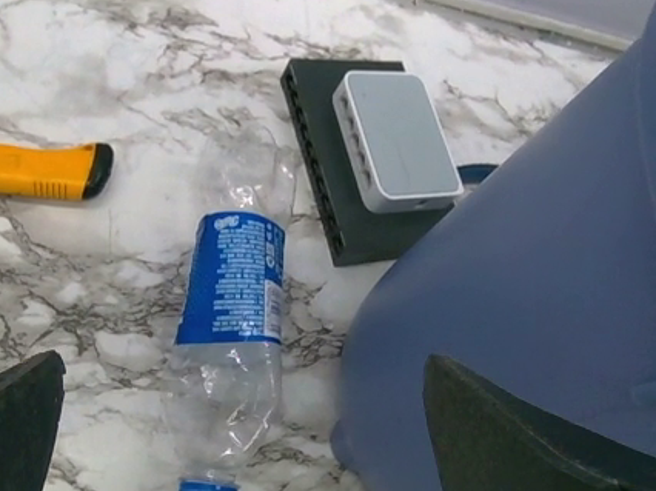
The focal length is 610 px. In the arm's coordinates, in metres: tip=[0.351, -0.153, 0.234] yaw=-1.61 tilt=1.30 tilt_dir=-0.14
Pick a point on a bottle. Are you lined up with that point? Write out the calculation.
Bottle: at (225, 362)
Where the gripper would land if it went straight down: (130, 471)
Error right in the image ≈ 0.041 m
Error up in the image ≈ 0.055 m
Image right, in the arm's axes = (cos(yaw), sin(yaw)) = (cos(-1.61), sin(-1.61)) = (-0.039, -0.999)
Image up, in the arm's axes = (-sin(yaw), cos(yaw)) = (0.999, -0.039)
Move = error right · image right + error up · image up = 0.041 · (-0.039, -0.999) + 0.055 · (0.999, -0.039) = (0.053, -0.043) m
Target = tip + move = (0.351, -0.153) + (0.053, -0.043) = (0.404, -0.196) m
Distance to move = √(0.053² + (-0.043)²) = 0.068 m
Lined up (within 0.02 m)? 0.068 ≥ 0.02, so no
